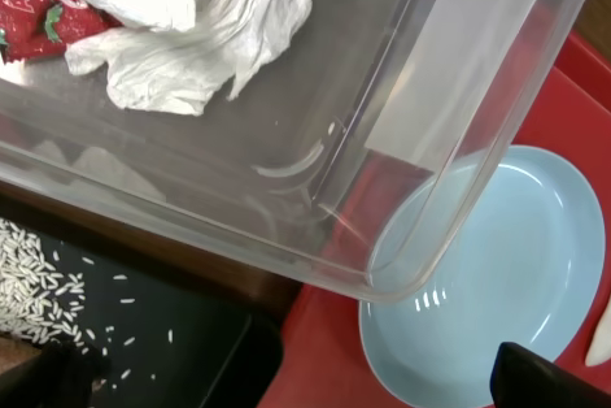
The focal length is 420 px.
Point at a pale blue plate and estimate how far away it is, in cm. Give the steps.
Pixel: (507, 291)
Opposite edges: (395, 395), (593, 191)
Span in pixels = sqrt((593 - 395)^2 + (395 - 191)^2) = 284 px
True span ≈ 18.6 cm
Depth = focal length * true span / span in pixels = 420 * 18.6 / 284 = 27.5 cm
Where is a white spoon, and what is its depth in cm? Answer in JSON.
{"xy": [609, 337], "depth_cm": 33.5}
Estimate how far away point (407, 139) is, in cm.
19.0
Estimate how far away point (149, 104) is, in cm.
19.9
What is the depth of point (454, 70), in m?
0.169
